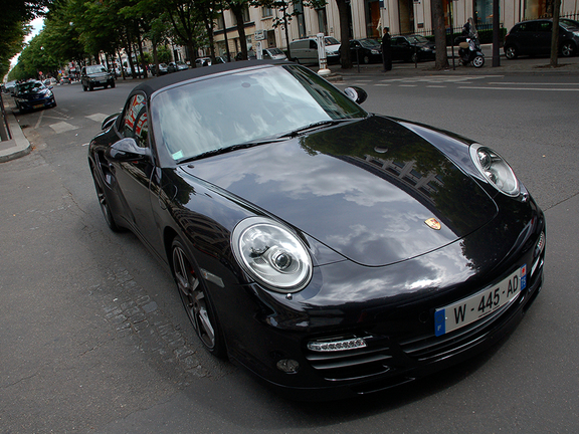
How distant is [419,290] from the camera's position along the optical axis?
207 centimetres

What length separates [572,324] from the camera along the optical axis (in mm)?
2675

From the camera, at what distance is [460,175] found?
109 inches

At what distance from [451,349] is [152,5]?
132 feet

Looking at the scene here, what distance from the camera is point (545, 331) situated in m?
2.64

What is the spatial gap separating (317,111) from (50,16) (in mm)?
24818

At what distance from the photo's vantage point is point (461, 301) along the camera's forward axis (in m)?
2.11

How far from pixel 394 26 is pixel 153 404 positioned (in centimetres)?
3907

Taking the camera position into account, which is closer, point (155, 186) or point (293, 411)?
point (293, 411)

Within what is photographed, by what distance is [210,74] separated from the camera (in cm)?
372

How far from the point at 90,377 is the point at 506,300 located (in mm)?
2124

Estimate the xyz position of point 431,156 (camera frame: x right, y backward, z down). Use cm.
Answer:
(78, -293, -33)

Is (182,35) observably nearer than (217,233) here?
No

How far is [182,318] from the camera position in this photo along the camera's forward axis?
336 cm

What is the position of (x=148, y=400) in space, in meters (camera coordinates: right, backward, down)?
(-0.68, -2.56, 0.88)

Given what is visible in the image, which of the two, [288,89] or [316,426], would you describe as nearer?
[316,426]

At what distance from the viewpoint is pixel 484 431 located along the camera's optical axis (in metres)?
2.05

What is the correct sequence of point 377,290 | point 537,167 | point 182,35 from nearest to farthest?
point 377,290 < point 537,167 < point 182,35

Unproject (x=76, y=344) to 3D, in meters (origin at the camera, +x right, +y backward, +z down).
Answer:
(-1.28, -3.24, 0.77)

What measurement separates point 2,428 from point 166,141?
1735 millimetres

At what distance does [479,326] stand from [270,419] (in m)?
0.97

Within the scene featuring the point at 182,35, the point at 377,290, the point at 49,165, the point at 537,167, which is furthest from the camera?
the point at 182,35

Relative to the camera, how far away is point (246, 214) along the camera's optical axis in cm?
241
